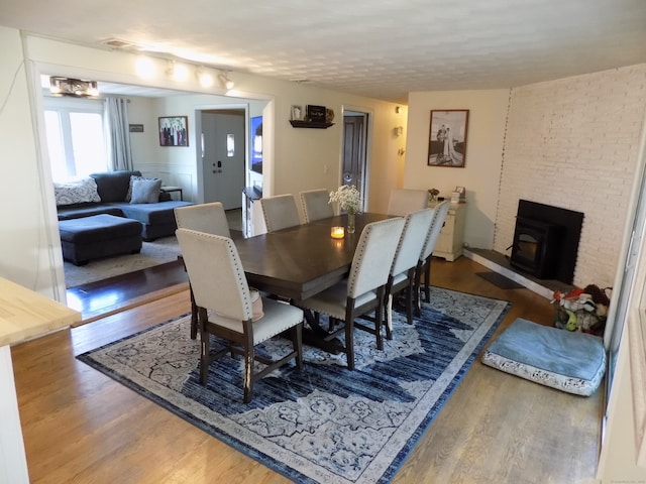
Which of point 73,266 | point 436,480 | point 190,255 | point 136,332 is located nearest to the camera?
point 436,480

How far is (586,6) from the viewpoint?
2.21 meters

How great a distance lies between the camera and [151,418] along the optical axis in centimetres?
232

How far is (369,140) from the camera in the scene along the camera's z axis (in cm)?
716

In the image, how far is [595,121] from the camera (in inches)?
161

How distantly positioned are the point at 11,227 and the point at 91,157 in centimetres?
503

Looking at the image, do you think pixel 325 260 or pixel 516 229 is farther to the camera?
pixel 516 229

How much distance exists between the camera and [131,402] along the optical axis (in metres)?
2.45

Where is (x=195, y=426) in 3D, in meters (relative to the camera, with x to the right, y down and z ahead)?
(-0.68, 0.98, 2.27)

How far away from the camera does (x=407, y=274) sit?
347 cm

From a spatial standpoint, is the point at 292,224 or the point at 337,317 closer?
the point at 337,317

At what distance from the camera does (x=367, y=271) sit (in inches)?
107

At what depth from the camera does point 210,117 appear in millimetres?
8320

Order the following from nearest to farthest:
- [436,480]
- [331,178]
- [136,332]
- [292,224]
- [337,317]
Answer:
[436,480]
[337,317]
[136,332]
[292,224]
[331,178]

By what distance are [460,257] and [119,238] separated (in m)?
4.45

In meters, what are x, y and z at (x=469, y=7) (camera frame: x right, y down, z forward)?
(0.79, -1.27, 2.29)

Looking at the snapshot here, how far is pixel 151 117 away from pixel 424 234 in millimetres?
6747

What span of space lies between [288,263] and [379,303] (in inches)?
30.7

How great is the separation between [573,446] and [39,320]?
8.16 ft

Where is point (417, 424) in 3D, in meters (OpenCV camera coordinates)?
(0.51, 0.99, 2.31)

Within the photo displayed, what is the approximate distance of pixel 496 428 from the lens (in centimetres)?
230

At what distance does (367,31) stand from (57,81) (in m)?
3.17

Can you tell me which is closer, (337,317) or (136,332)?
(337,317)
